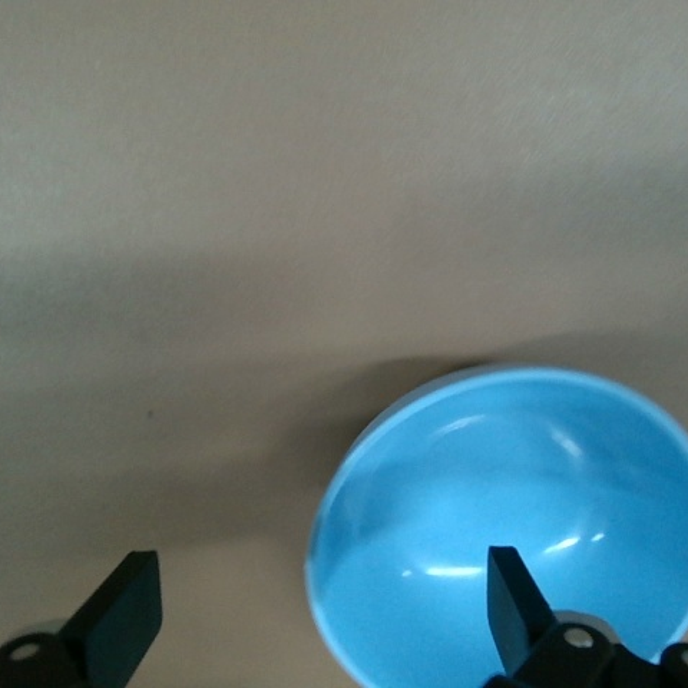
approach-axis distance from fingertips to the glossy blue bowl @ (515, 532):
6.5 centimeters
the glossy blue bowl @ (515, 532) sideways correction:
7.4 centimeters to the right
